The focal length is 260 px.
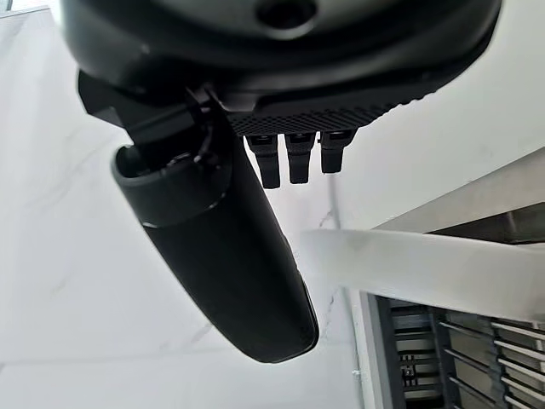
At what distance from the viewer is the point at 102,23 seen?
1.52 inches

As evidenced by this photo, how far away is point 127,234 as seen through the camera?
0.517 metres

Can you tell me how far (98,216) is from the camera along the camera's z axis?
0.529 m

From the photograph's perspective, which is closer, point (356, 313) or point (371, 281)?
point (371, 281)

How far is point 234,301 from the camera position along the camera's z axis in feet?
0.221

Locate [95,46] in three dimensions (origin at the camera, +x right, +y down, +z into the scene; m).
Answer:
(-0.028, -0.027, 0.041)

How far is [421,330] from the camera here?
0.293 meters

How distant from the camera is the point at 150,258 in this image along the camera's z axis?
19.86 inches

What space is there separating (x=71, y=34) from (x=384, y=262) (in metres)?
0.117

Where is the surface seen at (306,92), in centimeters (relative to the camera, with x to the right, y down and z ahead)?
(0.7, -2.4, 5.2)

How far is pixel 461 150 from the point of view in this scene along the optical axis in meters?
0.189

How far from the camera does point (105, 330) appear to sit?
1.600ft

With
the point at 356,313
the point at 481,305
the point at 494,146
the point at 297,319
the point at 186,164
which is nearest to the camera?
the point at 186,164

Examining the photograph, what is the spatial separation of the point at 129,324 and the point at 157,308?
61 mm

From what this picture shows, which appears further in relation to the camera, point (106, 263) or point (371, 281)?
point (106, 263)

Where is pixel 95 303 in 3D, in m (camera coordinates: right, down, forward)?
(-0.341, 0.180, 0.498)

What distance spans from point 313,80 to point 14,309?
0.729m

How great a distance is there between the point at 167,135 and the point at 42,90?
0.821m

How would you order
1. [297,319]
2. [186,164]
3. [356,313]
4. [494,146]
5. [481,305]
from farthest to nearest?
[356,313] → [494,146] → [481,305] → [297,319] → [186,164]

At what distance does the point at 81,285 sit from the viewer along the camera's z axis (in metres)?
0.507

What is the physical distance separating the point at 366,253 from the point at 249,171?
7.1 centimetres

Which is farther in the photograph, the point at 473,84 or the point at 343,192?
the point at 343,192

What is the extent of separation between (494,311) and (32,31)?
104.6 cm
